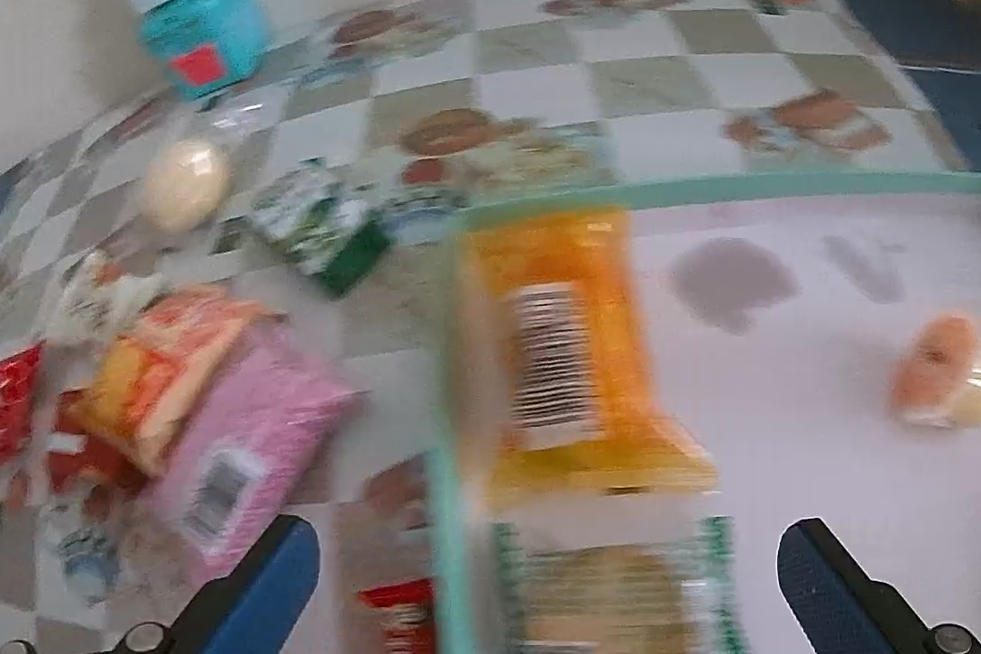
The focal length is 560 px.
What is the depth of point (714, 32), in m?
0.312
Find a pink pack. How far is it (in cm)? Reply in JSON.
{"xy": [255, 431], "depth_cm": 17.8}
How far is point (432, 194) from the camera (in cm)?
26.3
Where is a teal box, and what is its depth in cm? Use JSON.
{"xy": [206, 36], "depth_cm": 30.4}
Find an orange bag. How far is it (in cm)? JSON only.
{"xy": [586, 423], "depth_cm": 16.2}
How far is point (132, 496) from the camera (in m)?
0.204
